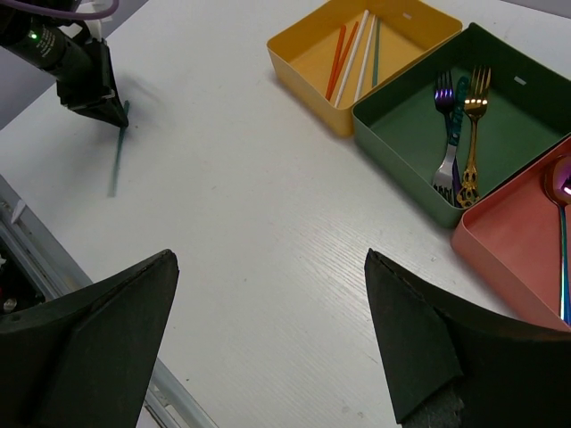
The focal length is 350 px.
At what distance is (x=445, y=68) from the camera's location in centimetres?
47.8

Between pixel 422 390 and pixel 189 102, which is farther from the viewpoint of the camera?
pixel 189 102

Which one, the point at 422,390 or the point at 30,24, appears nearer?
the point at 422,390

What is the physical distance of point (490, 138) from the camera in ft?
1.426

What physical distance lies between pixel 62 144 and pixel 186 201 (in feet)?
0.935

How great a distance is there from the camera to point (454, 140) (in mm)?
431

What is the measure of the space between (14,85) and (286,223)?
0.620 metres

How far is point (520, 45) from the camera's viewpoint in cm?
48.5

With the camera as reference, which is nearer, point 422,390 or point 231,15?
point 422,390

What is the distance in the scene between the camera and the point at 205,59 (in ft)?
1.999

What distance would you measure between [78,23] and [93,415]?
554mm

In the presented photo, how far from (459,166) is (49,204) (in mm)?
599

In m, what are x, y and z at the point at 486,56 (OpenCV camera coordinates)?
(0.256, -0.208, 0.441)

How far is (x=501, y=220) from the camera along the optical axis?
389mm

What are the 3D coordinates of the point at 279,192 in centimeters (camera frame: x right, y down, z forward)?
(-0.8, -3.6, 46.7)

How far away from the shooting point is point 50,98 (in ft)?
2.157

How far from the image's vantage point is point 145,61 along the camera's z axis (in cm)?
64.2
